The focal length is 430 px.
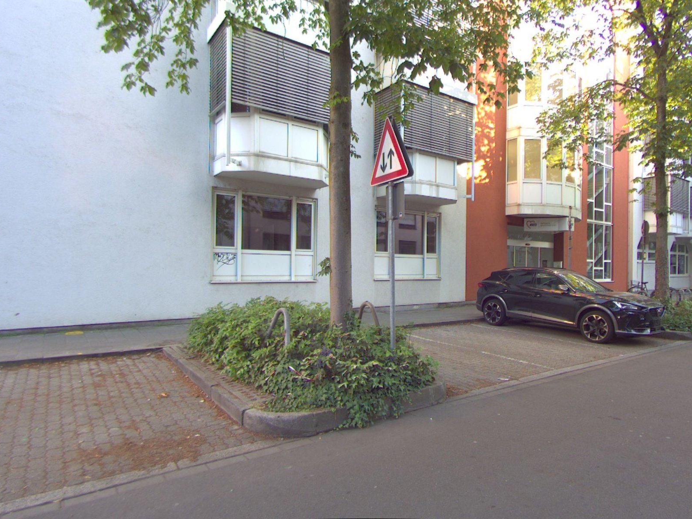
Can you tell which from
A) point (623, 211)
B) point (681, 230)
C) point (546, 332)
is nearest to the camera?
point (546, 332)

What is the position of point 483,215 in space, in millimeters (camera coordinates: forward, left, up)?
(15741, -5182, 1587)

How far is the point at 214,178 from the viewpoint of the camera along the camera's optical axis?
10003 millimetres

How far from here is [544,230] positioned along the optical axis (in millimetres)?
19432

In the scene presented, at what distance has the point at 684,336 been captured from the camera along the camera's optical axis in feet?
30.4

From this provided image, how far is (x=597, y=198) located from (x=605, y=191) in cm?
186

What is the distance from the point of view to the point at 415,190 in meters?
11.9

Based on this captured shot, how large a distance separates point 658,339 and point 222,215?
12423mm

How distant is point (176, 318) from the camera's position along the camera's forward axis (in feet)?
31.4

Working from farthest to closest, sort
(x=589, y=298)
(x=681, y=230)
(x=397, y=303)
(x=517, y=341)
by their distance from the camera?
(x=681, y=230)
(x=397, y=303)
(x=589, y=298)
(x=517, y=341)

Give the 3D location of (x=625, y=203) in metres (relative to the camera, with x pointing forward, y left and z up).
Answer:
(22.24, -15.13, 2.92)

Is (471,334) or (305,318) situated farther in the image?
(471,334)

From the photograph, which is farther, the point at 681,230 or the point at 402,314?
the point at 681,230

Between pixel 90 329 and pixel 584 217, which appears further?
pixel 584 217

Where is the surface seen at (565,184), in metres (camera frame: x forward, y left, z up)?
(16.36, -8.70, 2.87)

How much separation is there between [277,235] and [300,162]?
15.2 feet

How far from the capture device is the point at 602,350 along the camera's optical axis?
7.76 metres

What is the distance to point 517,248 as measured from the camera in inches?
814

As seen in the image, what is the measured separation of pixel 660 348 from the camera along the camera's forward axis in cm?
780

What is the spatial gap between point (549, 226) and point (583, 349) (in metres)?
10.00

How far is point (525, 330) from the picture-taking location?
31.9ft

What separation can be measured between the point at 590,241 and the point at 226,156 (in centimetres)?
1863

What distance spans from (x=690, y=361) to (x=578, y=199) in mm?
14773
